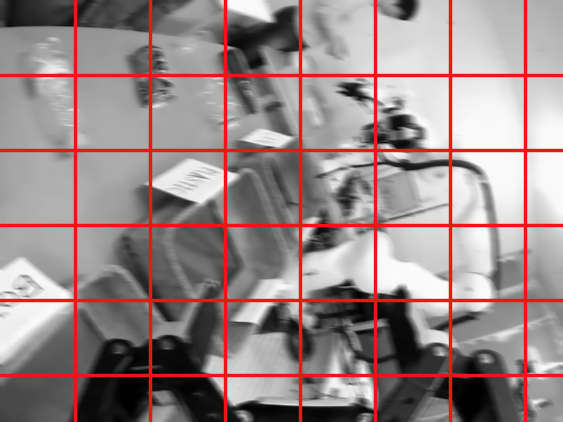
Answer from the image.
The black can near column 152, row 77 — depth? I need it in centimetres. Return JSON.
{"estimate_cm": 49.0}

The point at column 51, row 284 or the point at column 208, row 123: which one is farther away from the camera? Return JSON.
{"estimate": "point at column 208, row 123"}

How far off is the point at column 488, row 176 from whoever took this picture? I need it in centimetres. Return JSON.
{"estimate_cm": 288.8}

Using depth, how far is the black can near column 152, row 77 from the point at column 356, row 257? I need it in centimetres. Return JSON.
{"estimate_cm": 66.4}

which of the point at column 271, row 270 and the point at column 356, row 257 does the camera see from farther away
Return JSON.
{"estimate": "point at column 356, row 257"}

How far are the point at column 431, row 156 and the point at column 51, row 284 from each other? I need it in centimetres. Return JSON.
{"estimate_cm": 84.9}

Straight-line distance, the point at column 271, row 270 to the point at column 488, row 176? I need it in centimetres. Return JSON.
{"estimate_cm": 320.7}

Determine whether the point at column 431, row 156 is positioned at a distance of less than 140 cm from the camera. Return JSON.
{"estimate": true}

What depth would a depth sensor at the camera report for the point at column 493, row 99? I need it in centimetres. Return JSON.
{"estimate_cm": 255.9}

